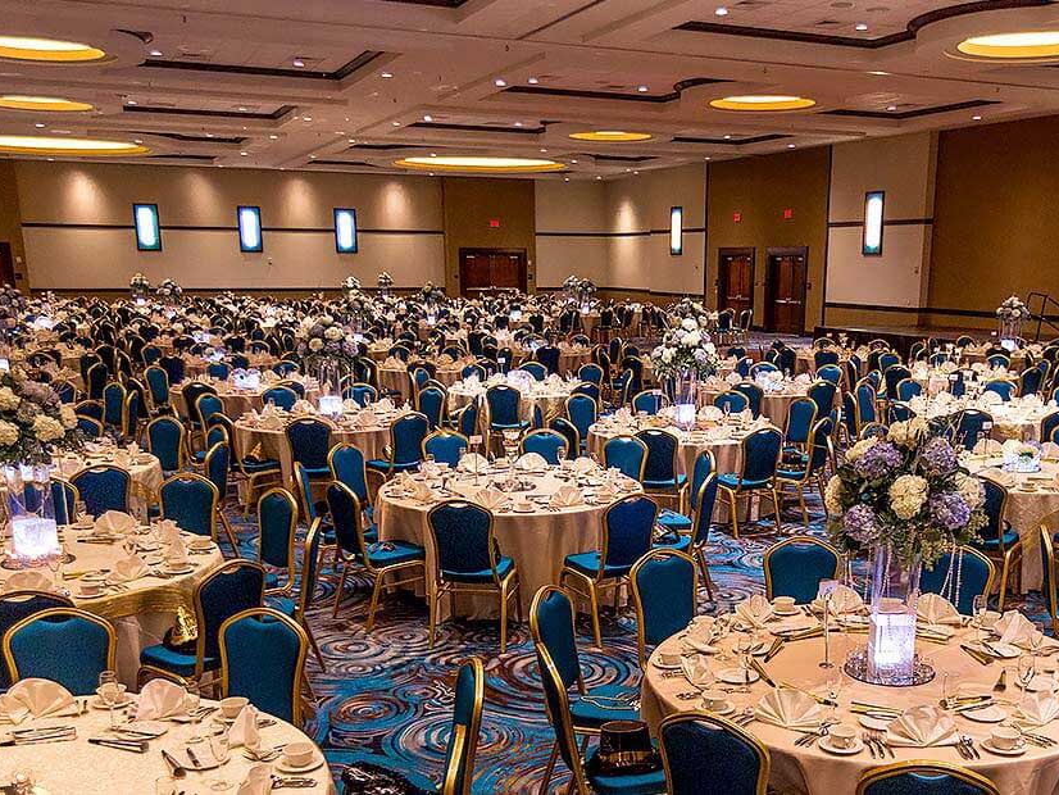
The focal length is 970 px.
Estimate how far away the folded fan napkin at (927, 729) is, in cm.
308.8
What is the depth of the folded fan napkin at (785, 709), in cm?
321.5
